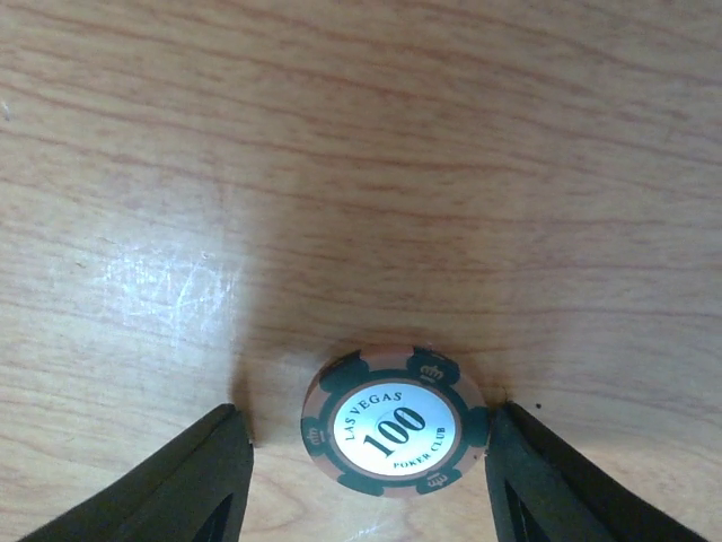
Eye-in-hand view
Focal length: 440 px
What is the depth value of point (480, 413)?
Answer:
Approximately 90 millimeters.
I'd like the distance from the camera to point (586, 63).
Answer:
Approximately 67 millimeters.
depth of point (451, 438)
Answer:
90 millimeters.
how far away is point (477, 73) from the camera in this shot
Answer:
Approximately 68 millimeters.
